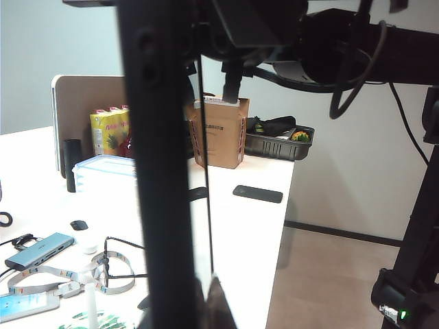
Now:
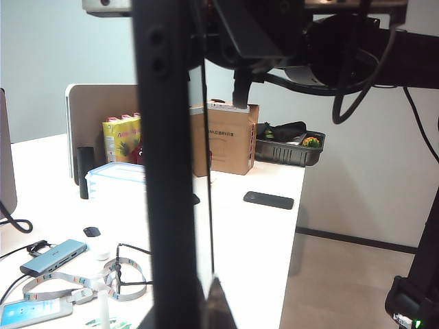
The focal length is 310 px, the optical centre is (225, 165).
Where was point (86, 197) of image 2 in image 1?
[73, 191]
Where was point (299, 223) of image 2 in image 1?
[288, 216]
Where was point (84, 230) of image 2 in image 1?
[71, 224]
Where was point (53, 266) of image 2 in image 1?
[40, 260]
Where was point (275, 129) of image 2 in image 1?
[265, 124]
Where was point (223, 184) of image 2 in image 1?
[213, 177]
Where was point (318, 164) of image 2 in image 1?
[307, 158]
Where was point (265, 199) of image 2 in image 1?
[255, 193]
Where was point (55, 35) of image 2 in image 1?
[41, 25]
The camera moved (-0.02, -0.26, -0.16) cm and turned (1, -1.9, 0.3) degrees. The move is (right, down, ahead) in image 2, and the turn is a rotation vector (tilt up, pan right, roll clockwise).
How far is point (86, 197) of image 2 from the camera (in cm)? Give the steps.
In image 1: (73, 191)
Lens distortion: small
Without the rotation = (73, 191) rotated by (-1, 1.9, -0.3) degrees = (85, 197)
Disparity in x = 85 − 86 = -1 px, too small to triangulate
Estimated depth ≈ 97.3 cm
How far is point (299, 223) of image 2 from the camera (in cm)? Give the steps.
In image 1: (288, 216)
Lens distortion: small
Without the rotation = (288, 216) rotated by (-1, 1.9, -0.3) degrees = (299, 222)
Disparity in y = 222 − 223 = -1 px, too small to triangulate
Estimated depth ≈ 237.6 cm
